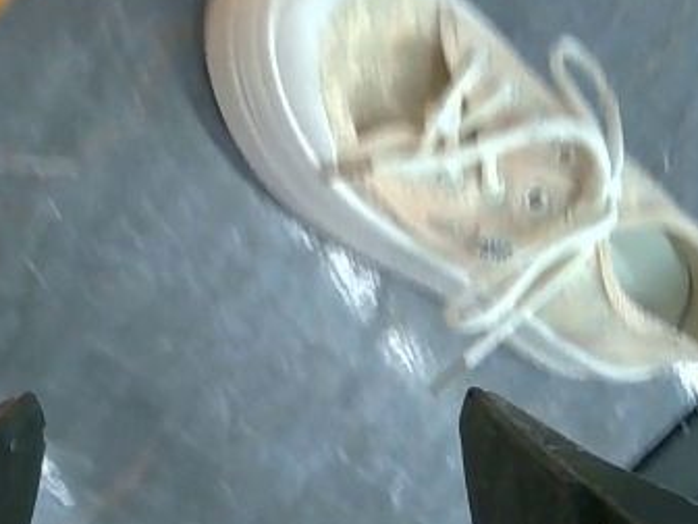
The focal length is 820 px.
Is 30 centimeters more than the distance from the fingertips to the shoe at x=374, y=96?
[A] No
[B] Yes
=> [B] Yes
